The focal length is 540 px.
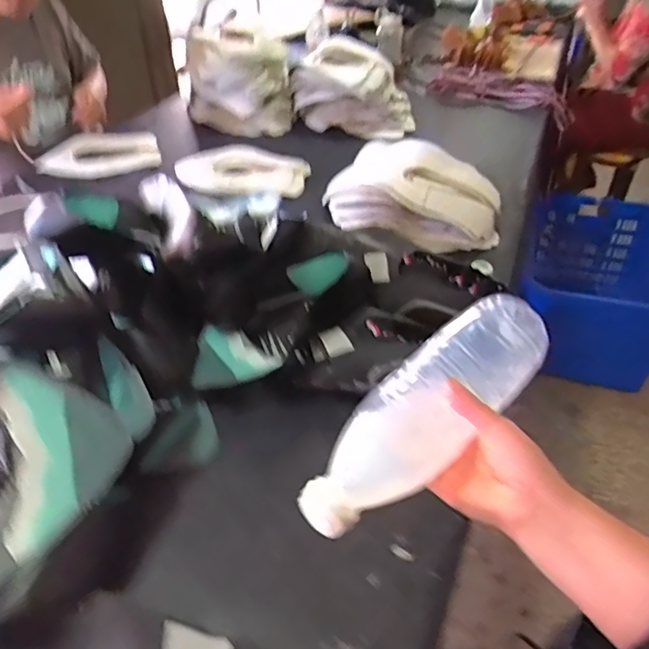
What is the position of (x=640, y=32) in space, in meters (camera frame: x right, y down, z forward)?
(1.000, -0.925, 1.711)

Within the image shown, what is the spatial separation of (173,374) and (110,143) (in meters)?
0.863

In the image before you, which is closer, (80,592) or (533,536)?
(533,536)

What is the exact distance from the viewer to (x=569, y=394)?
1.575 metres

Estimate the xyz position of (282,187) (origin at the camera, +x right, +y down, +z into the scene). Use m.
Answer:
(-0.090, -0.293, 1.156)

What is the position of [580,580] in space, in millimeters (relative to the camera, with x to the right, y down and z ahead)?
(154, 154, 326)

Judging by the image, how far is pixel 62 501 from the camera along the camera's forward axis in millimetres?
440

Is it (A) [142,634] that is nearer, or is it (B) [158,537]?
(A) [142,634]

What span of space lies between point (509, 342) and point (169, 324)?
0.403m

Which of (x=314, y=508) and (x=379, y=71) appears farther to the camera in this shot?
(x=379, y=71)

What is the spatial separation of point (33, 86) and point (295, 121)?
0.614 meters

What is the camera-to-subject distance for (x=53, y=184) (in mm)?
1185

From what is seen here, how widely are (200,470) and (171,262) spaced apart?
0.231m

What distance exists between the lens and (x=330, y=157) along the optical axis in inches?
47.96

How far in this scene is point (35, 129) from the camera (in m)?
1.289

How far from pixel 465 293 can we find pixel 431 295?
0.147 ft

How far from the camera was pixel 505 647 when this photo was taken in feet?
3.536

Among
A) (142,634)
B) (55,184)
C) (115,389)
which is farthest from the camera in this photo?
(55,184)

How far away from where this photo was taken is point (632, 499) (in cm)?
138.2

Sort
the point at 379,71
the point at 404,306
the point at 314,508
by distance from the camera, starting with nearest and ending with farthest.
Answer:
the point at 314,508, the point at 404,306, the point at 379,71

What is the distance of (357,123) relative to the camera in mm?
1399

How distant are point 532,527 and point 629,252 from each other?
5.898 ft

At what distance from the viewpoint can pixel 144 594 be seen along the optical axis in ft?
1.562
